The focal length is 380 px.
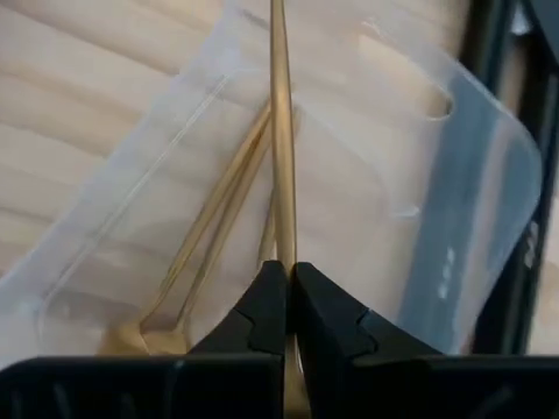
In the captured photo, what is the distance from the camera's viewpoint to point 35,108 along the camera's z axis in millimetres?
173

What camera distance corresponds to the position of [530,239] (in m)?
0.237

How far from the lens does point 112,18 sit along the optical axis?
18.7cm

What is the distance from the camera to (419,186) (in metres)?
0.237

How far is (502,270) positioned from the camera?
23.0cm

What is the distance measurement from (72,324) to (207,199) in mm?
87

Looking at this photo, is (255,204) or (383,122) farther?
(383,122)

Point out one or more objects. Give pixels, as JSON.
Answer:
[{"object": "clear plastic tub", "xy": [471, 221]}, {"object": "slim gold metal spoon", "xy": [280, 139]}]

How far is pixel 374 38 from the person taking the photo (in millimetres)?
236

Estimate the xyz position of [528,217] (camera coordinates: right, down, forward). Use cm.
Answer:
(15.2, 0.5, 23.9)

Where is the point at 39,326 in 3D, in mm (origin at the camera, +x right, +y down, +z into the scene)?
(-110, 54, 166)

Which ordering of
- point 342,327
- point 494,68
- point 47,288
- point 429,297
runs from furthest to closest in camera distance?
1. point 494,68
2. point 429,297
3. point 47,288
4. point 342,327

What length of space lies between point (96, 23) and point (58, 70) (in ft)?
0.101

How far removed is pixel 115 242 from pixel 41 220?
35mm

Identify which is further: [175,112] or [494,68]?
[494,68]

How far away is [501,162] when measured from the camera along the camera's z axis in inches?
9.40

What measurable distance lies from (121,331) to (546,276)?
26.2 centimetres

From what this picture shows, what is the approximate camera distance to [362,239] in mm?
221
